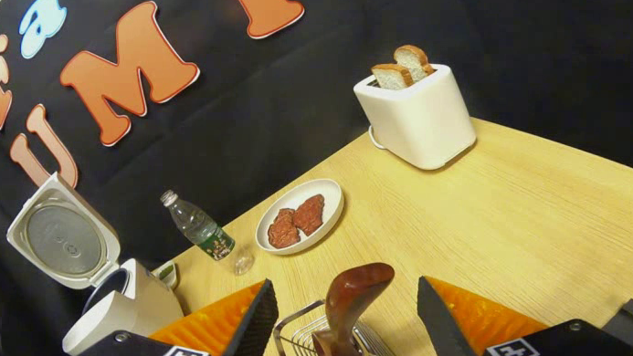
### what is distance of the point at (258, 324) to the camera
11.6 cm.

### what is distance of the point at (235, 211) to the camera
83.3 cm.

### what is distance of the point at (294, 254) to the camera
48.4 cm.

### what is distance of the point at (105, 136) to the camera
65.2 cm.

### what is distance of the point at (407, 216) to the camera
40.4 cm.

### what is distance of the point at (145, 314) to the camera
33.7 cm.

